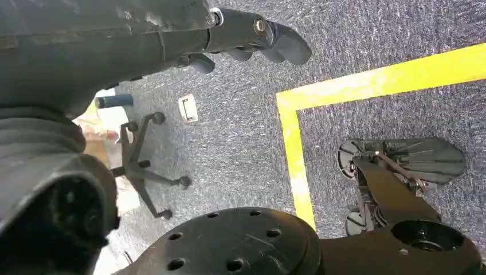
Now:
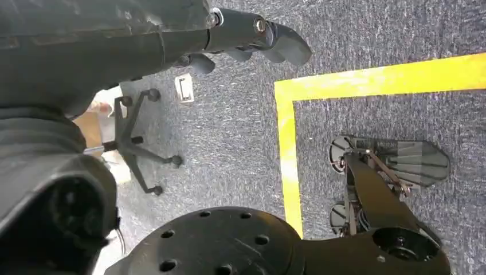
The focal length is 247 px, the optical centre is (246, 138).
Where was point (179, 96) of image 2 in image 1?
[183, 117]
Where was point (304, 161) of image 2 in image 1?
[313, 170]
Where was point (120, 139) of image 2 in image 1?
[127, 164]
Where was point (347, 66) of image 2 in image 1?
[347, 70]
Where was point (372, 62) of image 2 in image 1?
[371, 64]
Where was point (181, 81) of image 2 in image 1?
[184, 101]
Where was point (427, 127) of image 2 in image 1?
[435, 123]
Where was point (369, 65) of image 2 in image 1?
[368, 67]
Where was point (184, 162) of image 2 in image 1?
[192, 182]
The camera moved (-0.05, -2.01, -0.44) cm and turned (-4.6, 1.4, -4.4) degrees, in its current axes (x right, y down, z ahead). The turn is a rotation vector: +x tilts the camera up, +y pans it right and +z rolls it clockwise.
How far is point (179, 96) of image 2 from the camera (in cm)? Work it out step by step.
Match in image 1: (183, 117)
Lens distortion: small
Without the rotation = (183, 117) rotated by (4.6, -1.4, 4.4) degrees = (178, 92)
Shift in y = 92 − 96 = -4 px, too small to triangulate
Depth by eye ≈ 114.1 cm
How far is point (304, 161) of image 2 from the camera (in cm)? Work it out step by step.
Match in image 1: (313, 170)
Lens distortion: small
Without the rotation = (313, 170) rotated by (4.6, -1.4, 4.4) degrees = (304, 155)
Shift in y = 155 − 161 = -6 px, too small to triangulate
Depth by eye ≈ 75.9 cm
